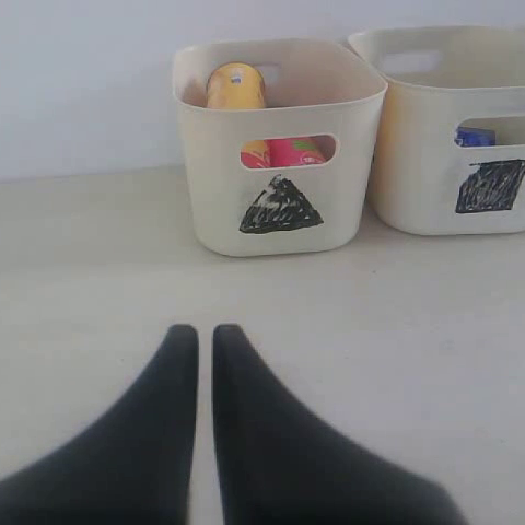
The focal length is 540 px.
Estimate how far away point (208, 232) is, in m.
0.498
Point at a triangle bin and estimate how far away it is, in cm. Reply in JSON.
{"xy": [222, 208], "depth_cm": 47.5}
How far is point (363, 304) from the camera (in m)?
0.438
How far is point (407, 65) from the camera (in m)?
0.655
